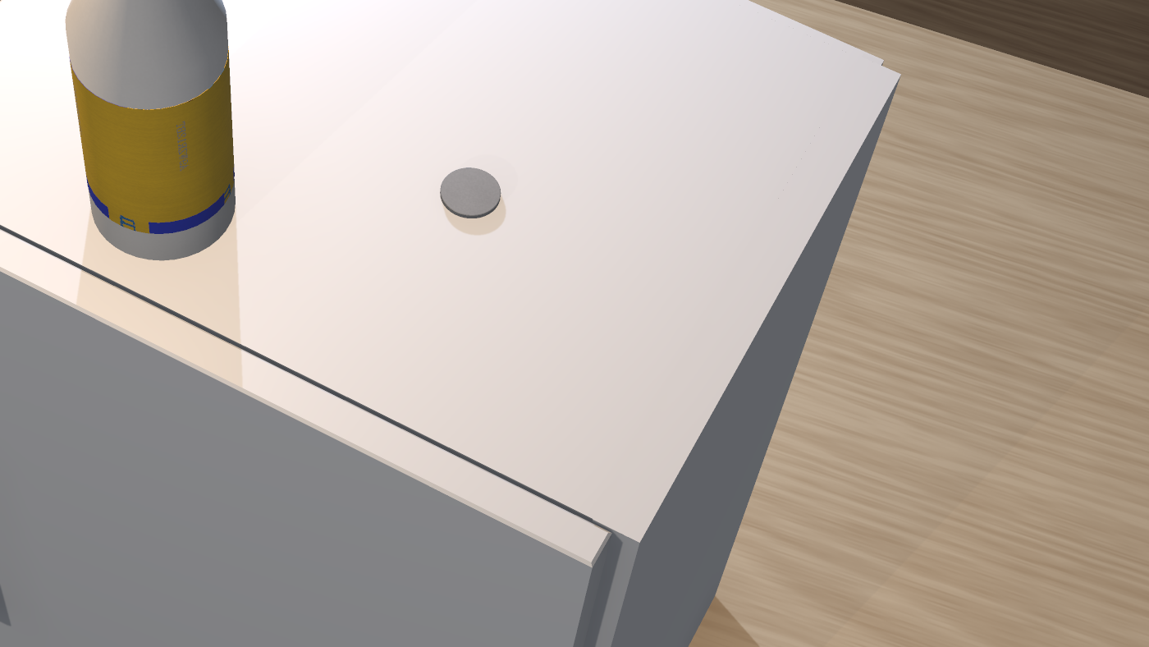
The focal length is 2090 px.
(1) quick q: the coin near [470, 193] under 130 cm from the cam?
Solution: yes
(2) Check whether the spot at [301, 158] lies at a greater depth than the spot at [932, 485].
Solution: no
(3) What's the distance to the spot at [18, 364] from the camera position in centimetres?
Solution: 73.2 cm
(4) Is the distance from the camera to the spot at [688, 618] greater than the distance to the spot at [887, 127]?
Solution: no
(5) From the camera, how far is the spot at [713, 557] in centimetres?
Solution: 98.8 cm
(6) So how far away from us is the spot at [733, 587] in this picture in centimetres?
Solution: 113.1 cm
